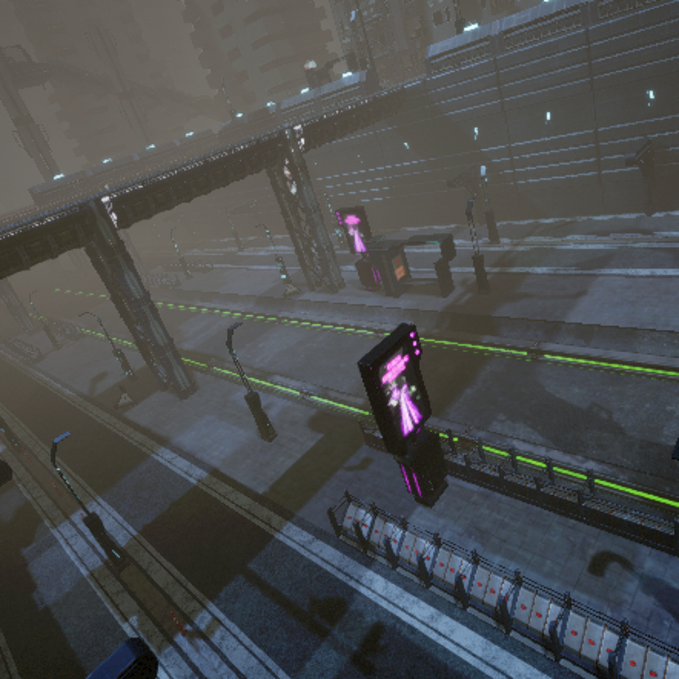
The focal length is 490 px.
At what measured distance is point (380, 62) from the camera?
54441 mm

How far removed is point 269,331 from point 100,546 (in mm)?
20959

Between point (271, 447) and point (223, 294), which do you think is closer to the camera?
point (271, 447)

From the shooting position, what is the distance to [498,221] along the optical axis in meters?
39.7

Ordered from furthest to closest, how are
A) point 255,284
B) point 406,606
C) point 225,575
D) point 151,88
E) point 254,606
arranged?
point 151,88 > point 255,284 > point 225,575 > point 254,606 > point 406,606

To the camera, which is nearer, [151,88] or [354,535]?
[354,535]

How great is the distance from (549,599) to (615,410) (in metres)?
9.83

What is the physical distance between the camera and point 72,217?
75.7 feet

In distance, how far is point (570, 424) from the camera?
19483 millimetres

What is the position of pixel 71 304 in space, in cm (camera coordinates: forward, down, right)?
(6659, -486, -3640)

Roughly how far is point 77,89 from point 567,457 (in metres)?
86.4

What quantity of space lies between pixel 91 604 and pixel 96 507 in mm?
5646

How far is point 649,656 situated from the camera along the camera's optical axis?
1066 cm

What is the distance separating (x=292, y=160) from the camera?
1275 inches

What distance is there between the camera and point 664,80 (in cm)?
2799

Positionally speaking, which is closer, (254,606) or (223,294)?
(254,606)

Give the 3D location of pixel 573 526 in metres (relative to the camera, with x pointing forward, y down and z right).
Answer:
(14.51, 5.36, 6.78)

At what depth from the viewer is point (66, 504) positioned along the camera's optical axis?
23.4 m

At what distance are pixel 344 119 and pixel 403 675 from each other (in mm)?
33454

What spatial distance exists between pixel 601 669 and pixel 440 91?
36899 mm

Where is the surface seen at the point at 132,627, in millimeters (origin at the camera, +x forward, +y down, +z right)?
(16223, 9177, -6620)

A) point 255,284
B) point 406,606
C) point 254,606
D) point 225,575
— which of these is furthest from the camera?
point 255,284

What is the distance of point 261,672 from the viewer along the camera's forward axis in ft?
44.8
